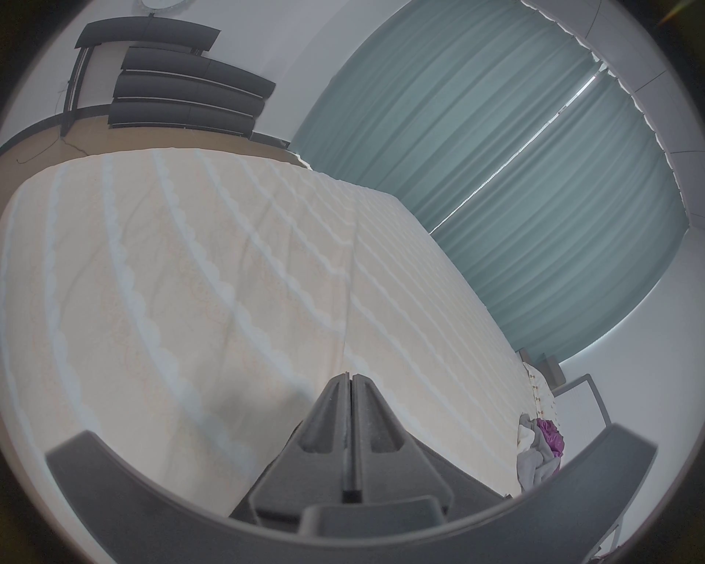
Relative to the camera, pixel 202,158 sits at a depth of 22.9 cm.
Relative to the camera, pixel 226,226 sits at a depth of 20.3 cm.
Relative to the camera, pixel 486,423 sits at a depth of 30.5 cm.
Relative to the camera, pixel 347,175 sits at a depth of 156.0 cm.
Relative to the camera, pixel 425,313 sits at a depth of 39.2 cm.
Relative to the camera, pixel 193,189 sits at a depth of 19.3 cm.
